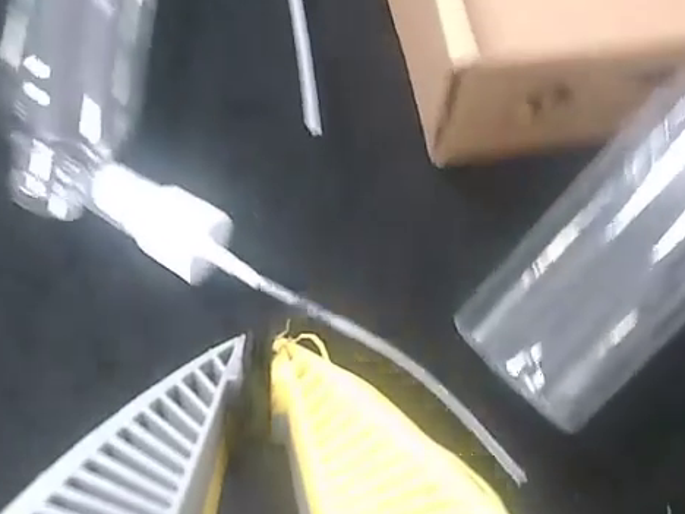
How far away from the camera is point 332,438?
107 mm

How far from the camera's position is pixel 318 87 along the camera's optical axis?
244 millimetres

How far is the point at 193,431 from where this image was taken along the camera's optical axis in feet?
0.35

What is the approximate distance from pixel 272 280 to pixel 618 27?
0.533ft

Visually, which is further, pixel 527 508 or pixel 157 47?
pixel 157 47

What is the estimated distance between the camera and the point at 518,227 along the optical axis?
224 mm

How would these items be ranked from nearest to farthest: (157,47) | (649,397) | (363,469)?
(363,469), (649,397), (157,47)

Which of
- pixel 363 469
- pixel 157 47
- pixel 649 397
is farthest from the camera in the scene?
pixel 157 47

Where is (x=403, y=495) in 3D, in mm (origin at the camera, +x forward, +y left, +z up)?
(93, -8, -33)

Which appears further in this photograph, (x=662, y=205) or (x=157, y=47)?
(x=157, y=47)

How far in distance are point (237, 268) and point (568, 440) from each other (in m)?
0.11

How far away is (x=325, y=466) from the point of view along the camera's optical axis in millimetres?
101

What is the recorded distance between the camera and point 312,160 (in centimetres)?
23.2

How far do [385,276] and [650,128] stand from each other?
0.09 metres

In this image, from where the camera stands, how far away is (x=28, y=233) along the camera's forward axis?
0.22 meters

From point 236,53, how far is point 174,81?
2.5 centimetres

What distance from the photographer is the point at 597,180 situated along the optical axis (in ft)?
0.61

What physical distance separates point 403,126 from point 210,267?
3.33 inches

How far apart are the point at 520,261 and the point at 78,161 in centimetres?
13.9

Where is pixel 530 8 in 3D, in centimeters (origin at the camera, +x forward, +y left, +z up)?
(26.0, -7.2, 9.5)

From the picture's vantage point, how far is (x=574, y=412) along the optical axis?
0.554 feet

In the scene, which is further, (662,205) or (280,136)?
(280,136)

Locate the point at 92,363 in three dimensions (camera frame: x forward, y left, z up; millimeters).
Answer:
(203, 77, -33)
